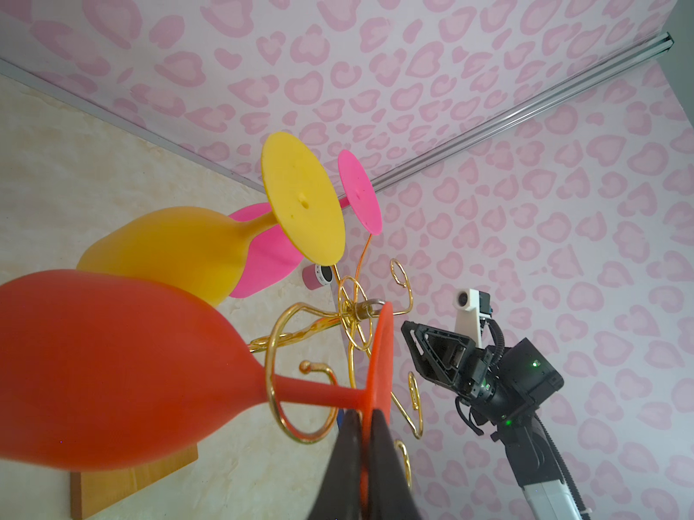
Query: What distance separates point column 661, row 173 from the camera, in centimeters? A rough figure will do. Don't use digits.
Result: Sixty-two centimetres
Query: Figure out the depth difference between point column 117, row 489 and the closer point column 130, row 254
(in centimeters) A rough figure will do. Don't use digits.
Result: Thirteen centimetres
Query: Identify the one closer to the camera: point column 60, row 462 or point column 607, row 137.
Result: Point column 60, row 462
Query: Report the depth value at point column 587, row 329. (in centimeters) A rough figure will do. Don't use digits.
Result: Sixty-five centimetres
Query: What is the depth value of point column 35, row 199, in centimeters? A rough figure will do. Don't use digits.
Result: Thirty-five centimetres
